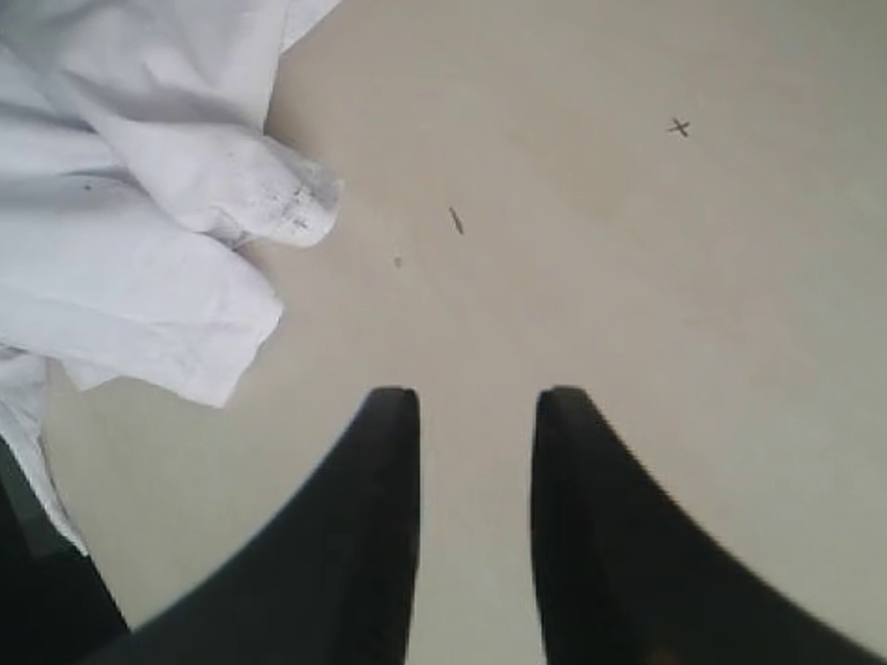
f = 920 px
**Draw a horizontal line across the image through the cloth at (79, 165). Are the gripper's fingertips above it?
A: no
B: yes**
A

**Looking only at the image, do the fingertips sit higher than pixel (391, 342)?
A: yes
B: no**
B

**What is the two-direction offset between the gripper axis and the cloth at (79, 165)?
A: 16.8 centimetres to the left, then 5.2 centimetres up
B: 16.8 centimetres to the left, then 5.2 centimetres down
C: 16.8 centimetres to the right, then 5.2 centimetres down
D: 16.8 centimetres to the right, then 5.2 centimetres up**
B

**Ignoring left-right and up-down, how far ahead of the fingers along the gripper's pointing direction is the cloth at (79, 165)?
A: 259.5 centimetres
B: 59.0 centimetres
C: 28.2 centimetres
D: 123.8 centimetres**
C

